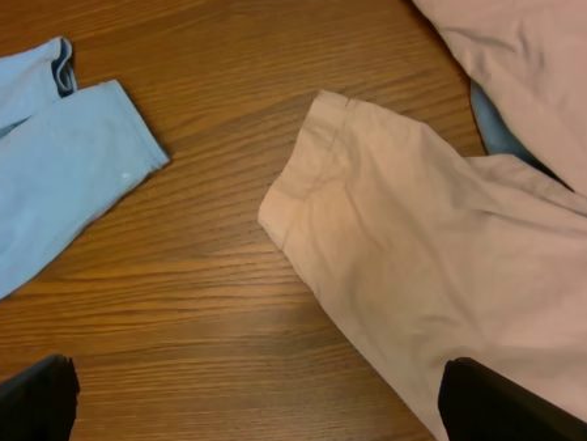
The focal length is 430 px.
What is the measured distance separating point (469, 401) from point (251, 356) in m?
0.28

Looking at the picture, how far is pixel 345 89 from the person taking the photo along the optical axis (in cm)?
35.7

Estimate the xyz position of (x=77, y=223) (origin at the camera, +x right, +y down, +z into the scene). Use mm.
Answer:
(-193, 2, 364)

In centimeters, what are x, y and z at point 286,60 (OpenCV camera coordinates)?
(-0.6, -13.6, 36.2)

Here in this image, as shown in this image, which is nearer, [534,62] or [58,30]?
[534,62]

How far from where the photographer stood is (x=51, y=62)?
356mm

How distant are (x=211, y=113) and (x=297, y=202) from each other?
0.354 feet

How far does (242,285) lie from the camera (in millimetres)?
354

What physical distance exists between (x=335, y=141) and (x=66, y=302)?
275 mm

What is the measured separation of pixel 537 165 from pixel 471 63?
0.09 m

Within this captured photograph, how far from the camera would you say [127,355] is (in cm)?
35.7

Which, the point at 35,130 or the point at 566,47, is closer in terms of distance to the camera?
the point at 566,47

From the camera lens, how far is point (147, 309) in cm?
35.8

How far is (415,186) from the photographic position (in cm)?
34.2

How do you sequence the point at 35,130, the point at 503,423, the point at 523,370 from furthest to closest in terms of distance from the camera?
the point at 35,130
the point at 523,370
the point at 503,423

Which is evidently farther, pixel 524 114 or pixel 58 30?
pixel 58 30

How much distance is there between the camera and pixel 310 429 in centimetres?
34.3

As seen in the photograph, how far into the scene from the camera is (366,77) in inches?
14.02

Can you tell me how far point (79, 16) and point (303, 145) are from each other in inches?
9.64

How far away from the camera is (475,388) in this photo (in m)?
0.08

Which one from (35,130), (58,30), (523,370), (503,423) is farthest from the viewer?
(58,30)

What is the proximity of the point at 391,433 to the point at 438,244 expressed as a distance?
0.505 ft

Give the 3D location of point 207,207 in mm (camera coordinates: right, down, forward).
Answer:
(-74, -11, 359)
